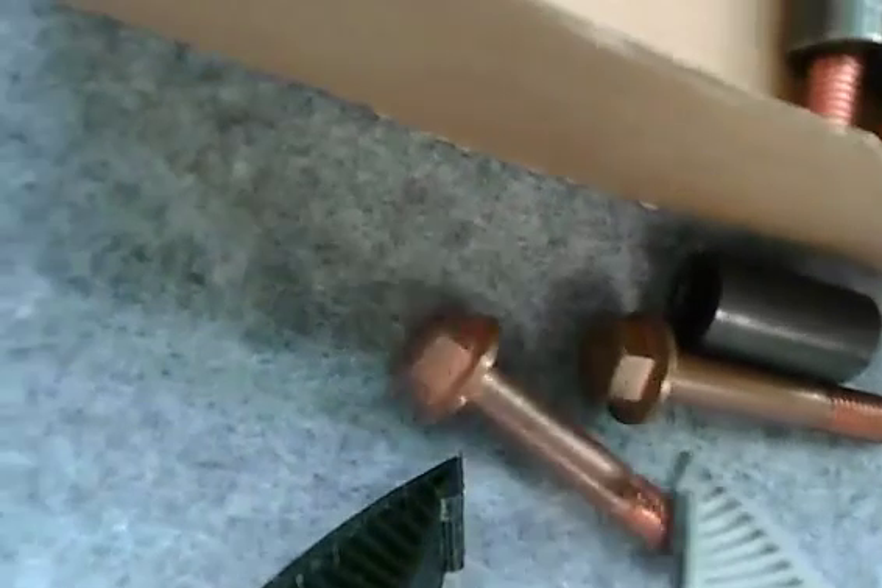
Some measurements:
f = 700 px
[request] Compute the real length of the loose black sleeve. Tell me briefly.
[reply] It's about 3.6 centimeters long.
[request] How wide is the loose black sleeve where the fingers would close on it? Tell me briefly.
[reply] I'd put it at 1.7 centimeters.
